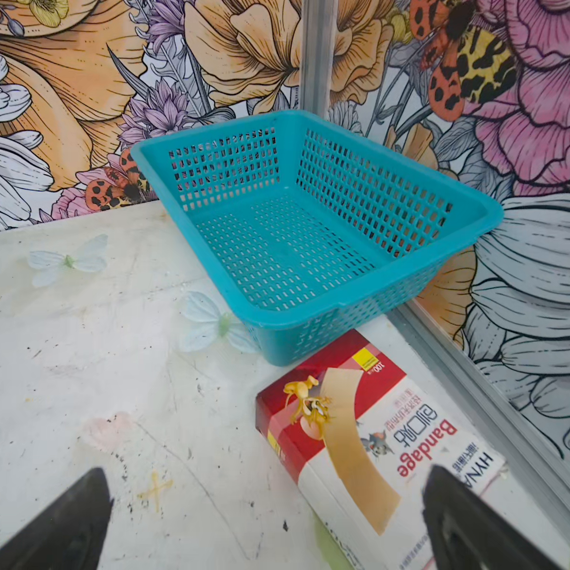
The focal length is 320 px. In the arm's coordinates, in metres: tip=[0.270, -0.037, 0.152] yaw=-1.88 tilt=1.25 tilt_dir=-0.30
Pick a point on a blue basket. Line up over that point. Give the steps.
Blue basket: pixel (320, 226)
Where the gripper would land: (270, 566)
Error right in the image: about 0.078 m
Error up in the image: about 0.355 m
Image right, in the arm's axes = (cos(yaw), sin(yaw)) = (cos(-1.88), sin(-1.88)) = (-0.304, -0.953)
Image up, in the arm's axes = (-sin(yaw), cos(yaw)) = (0.953, -0.304)
Move = error right * image right + error up * image up = 0.078 * (-0.304, -0.953) + 0.355 * (0.953, -0.304) = (0.315, -0.182) m
Target = tip + move = (0.270, -0.037) + (0.315, -0.182) = (0.585, -0.219) m
Length of the move = sqrt(0.315^2 + (-0.182)^2) = 0.364 m
Lined up to begin with (within 0.02 m)? 0.364 >= 0.02, so no
